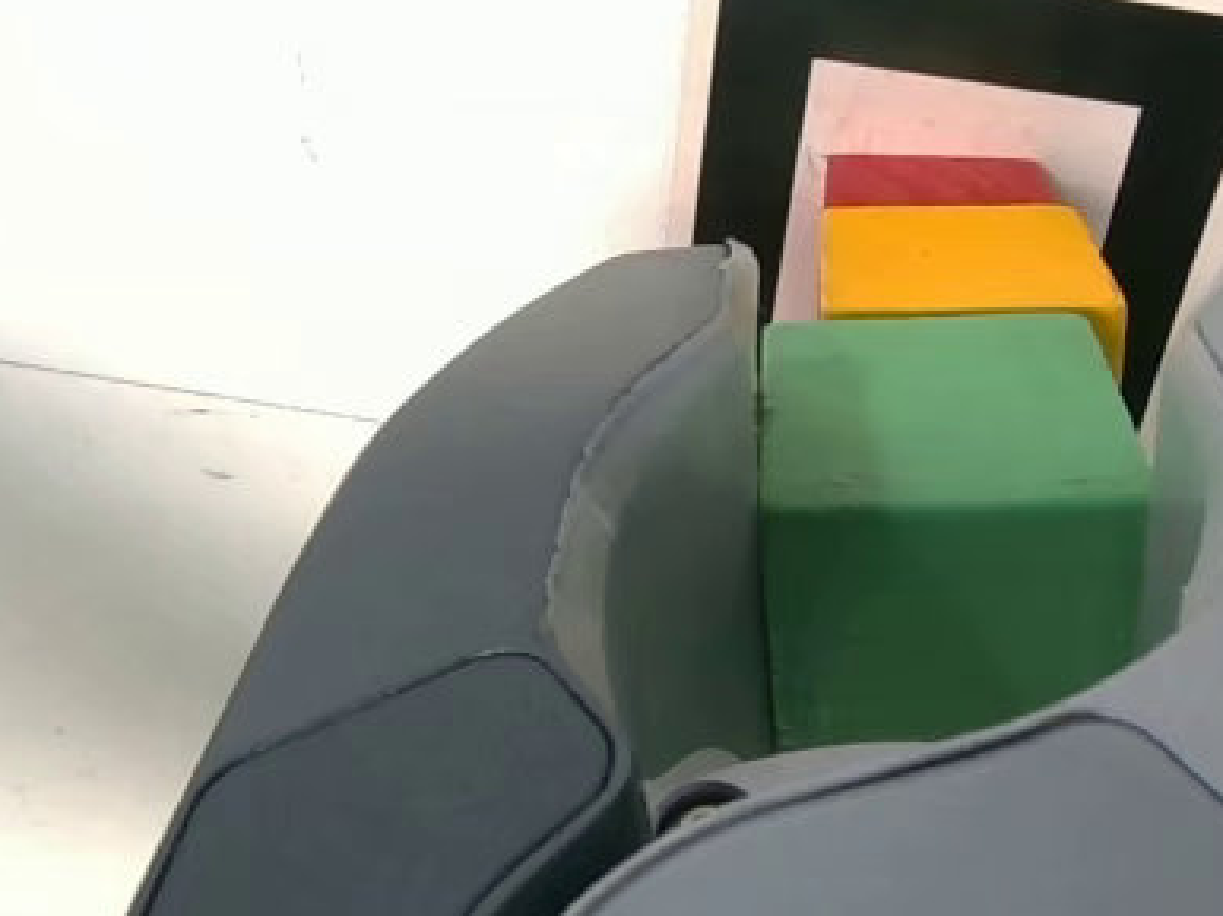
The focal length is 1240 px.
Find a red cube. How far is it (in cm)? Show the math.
Position in the image: (933, 182)
Endpoints: (825, 182), (1056, 182)
Apparent size = 1056 − 825 = 231 px
True size ≈ 4.3 cm
Depth = focal length × true size ÷ apparent size = 1240 × 4.3 ÷ 231 = 23.1 cm
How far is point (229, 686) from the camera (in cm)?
31.1
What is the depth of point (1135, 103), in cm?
22.6
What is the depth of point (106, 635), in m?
0.306
